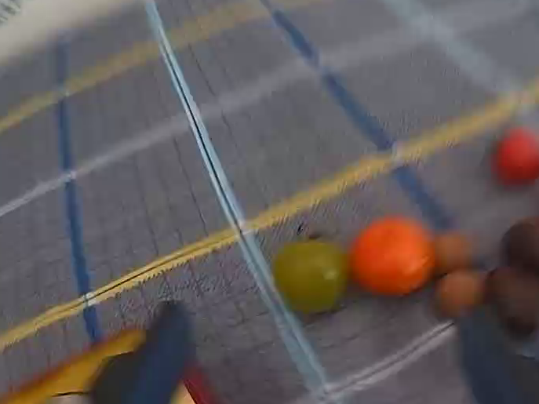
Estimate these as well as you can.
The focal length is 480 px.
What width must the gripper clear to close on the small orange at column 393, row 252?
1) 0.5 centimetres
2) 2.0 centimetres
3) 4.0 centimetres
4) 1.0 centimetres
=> 3)
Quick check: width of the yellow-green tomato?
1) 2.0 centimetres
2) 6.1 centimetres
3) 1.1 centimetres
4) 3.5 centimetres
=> 4)
